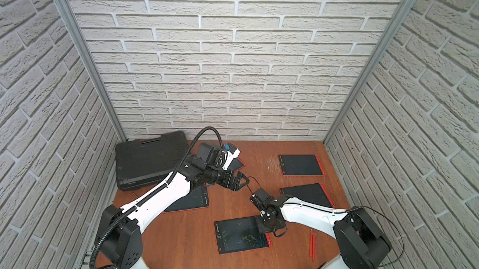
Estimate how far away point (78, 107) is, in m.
0.848
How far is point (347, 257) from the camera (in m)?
0.477
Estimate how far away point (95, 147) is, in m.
0.980
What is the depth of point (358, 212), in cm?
48.7
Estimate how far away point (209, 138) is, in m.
1.268
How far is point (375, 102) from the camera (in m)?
0.894
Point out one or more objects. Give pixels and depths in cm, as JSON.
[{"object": "black plastic tool case", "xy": [145, 161], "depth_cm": 106.4}]
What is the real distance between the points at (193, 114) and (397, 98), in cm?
86.8
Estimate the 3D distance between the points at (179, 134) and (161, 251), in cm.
59.4
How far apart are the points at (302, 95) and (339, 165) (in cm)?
43.6
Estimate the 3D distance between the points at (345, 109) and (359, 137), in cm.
16.4
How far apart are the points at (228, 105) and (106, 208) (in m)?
0.806
